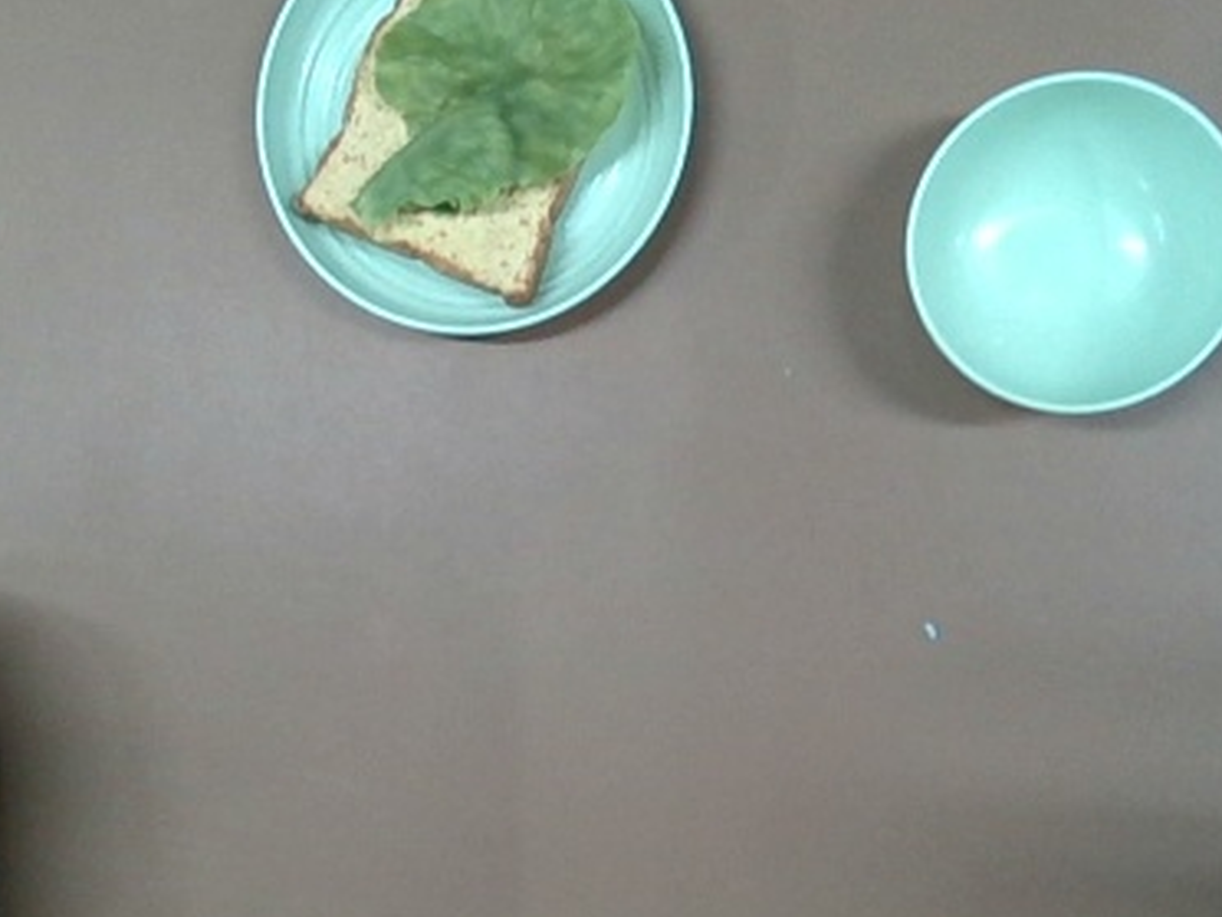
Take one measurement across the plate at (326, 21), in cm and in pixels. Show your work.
Physical size ≈ 19.8 cm
Edge pixels: (257, 108), (691, 108)
Size in pixels = 691 - 257 = 434 px
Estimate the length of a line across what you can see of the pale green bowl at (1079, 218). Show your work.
Physical size ≈ 13.6 cm
Edge pixels: (1082, 73), (1082, 412)
Size in pixels = 412 - 73 = 339 px
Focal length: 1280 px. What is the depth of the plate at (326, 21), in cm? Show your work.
Distance = focal length × physical size / size in pixels = 1280 × 19.8 / 434 = 58.4 cm
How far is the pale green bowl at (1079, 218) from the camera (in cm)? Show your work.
Distance = focal length × physical size / size in pixels = 1280 × 13.6 / 339 = 51.4 cm
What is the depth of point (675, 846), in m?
0.599
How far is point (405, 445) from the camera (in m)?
0.603
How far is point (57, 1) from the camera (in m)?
0.612
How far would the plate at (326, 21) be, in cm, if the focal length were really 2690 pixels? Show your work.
Distance = focal length × physical size / size in pixels = 2690 × 19.8 / 434 = 122.7 cm
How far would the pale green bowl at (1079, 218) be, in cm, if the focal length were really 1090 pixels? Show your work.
Distance = focal length × physical size / size in pixels = 1090 × 13.6 / 339 = 43.7 cm
